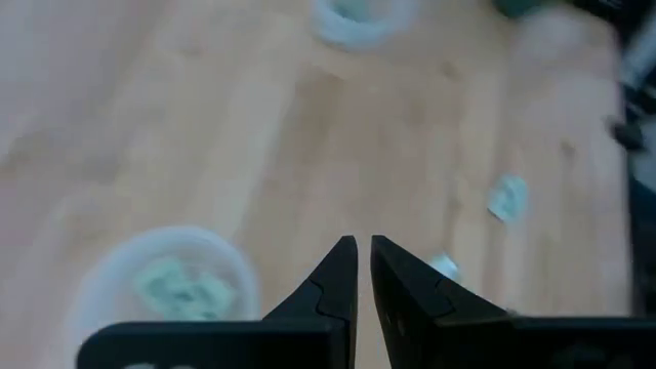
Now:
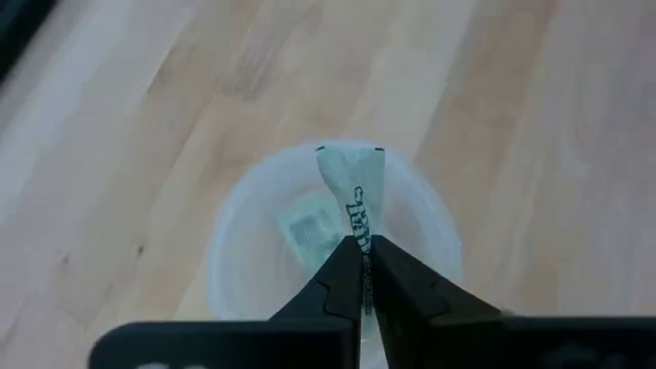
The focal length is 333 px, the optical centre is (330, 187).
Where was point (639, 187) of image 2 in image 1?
[385, 233]
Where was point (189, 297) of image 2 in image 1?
[58, 350]
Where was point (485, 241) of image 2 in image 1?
[298, 275]
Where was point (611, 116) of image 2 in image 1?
[372, 189]
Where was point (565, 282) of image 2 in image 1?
hidden
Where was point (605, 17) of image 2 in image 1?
[370, 126]
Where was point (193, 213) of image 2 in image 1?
[61, 275]
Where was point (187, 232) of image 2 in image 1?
[54, 293]
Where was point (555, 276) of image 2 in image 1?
hidden
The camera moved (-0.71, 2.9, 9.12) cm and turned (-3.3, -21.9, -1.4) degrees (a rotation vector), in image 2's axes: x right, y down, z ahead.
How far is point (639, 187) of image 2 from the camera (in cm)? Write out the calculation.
Same point in image 1: (385, 233)
Lens distortion: small
Without the rotation = (385, 233) rotated by (3.3, 21.9, 1.4) degrees = (530, 222)
Disparity in x = 530 - 639 = -109 px
Pixels from centre = 530 - 330 = 200 px
Depth = (focal length · move right - pixels from centre · move ahead) / disparity = (333 · (-0.71) - 200 · 9.12) / (-109) = (-236.43 - 1824) / (-109) = -2060.43 / (-109) = 18.9 cm
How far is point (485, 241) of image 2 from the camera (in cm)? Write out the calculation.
Same point in image 1: (298, 275)
Lens distortion: small
Without the rotation = (298, 275) rotated by (3.3, 21.9, 1.4) degrees = (426, 258)
Disparity in x = 426 - 485 = -59 px
Pixels from centre = 426 - 330 = 96 px
Depth = (focal length · move right - pixels from centre · move ahead) / disparity = (333 · (-0.71) - 96 · 9.12) / (-59) = (-236.43 - 875.52) / (-59) = -1111.95 / (-59) = 18.8 cm
